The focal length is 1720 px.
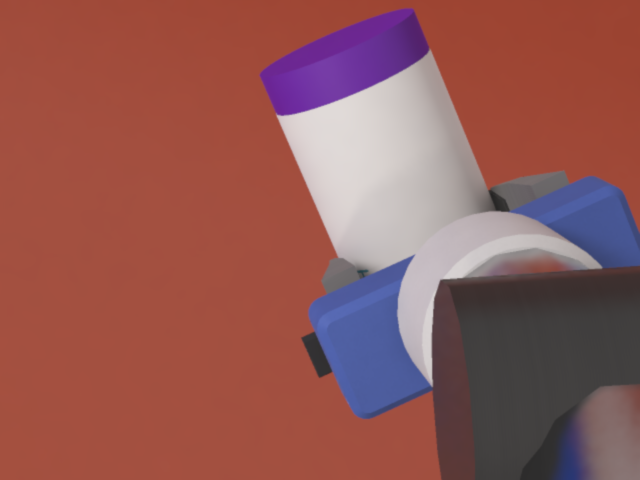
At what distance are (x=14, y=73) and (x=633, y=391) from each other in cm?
175.2

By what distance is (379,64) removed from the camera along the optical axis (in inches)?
23.17

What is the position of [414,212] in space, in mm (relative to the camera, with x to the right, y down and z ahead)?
(33, -10, 599)

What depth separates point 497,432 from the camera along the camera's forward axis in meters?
0.38

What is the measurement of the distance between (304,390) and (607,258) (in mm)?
1319

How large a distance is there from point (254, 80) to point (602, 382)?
170.1cm

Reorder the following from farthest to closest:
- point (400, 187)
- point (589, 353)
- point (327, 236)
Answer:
point (327, 236) → point (400, 187) → point (589, 353)

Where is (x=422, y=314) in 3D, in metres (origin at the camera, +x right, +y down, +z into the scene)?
(0.029, 0.021, 0.484)

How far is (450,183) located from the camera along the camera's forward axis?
23.74 inches

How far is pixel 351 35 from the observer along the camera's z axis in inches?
24.19

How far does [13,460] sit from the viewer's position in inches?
70.15

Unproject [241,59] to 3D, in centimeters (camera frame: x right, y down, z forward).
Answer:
(-9.5, -21.8, 207.9)

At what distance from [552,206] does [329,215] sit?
109 millimetres

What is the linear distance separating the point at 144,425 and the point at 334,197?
1.23 metres

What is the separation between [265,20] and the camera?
211.4 centimetres

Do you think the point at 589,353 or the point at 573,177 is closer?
the point at 589,353

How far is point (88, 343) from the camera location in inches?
73.22

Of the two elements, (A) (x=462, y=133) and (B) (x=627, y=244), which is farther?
(A) (x=462, y=133)

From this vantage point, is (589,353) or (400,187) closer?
(589,353)

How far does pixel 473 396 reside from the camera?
38.0cm

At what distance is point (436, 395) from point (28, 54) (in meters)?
1.70

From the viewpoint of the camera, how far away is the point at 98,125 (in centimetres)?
202.1

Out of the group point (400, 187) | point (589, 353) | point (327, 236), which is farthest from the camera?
point (327, 236)
